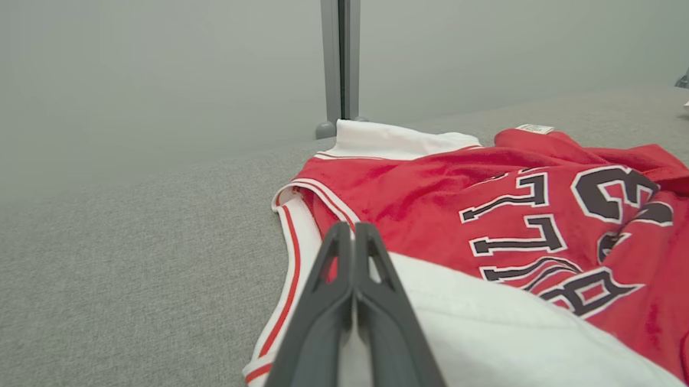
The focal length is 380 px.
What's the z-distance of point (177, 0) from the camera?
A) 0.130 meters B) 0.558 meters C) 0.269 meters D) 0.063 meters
B
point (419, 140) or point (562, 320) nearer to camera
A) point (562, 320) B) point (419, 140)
A
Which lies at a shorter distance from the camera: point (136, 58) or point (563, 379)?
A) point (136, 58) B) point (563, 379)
B
